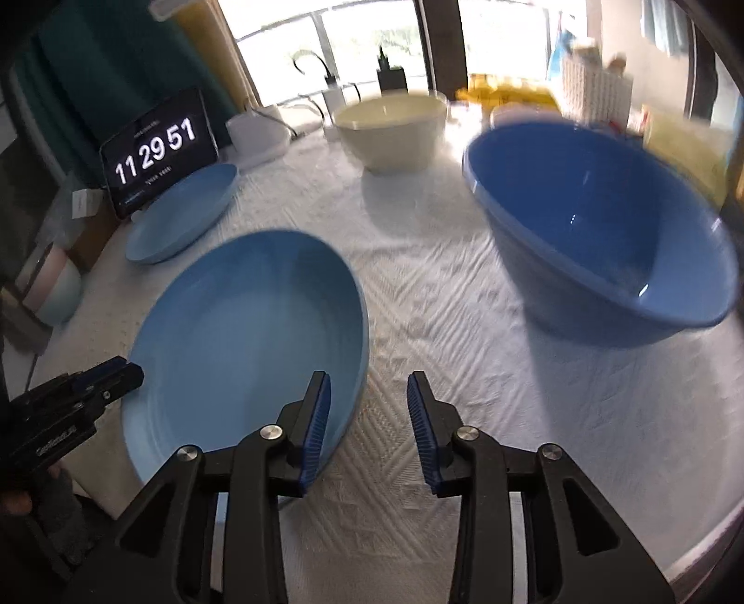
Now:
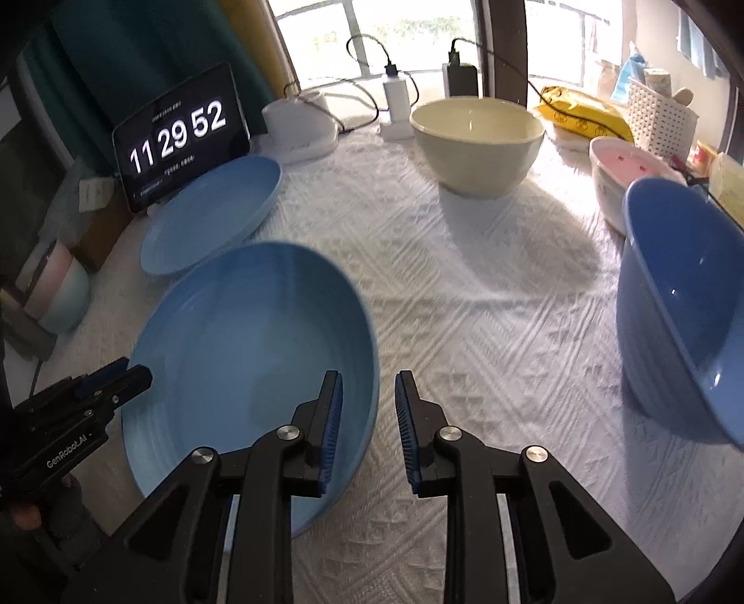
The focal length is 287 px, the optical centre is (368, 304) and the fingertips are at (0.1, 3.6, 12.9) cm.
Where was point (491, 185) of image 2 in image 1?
[401, 162]
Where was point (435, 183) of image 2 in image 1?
[361, 168]
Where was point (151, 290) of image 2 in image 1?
[134, 278]
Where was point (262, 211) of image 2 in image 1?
[220, 204]
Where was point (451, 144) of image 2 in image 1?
[363, 133]
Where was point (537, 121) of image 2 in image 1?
[440, 102]
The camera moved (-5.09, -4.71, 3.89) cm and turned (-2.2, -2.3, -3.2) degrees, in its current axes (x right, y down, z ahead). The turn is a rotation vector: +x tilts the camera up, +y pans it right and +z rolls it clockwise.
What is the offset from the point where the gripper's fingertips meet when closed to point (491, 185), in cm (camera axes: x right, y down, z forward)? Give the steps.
Match in image 1: (401, 162)
Lens distortion: too large to triangulate
Depth ≈ 20.1 cm
Right of the camera ≈ 9.9 cm
Down from the camera ≈ -9.5 cm
From the fingertips = (right, down, depth) − fingertips = (9.9, -9.5, 20.1) − (0.1, 3.6, 12.9) = (9.8, -13.1, 7.2) cm
Between the fingers? no
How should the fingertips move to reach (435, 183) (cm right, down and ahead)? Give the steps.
Match in image 1: (361, 168)
Lens distortion: too large to triangulate
Depth ≈ 24.8 cm
Right of the camera ≈ 6.4 cm
Down from the camera ≈ -11.4 cm
From the fingertips = (right, down, depth) − fingertips = (6.4, -11.4, 24.8) − (0.1, 3.6, 12.9) = (6.3, -15.0, 11.9) cm
Between the fingers? no
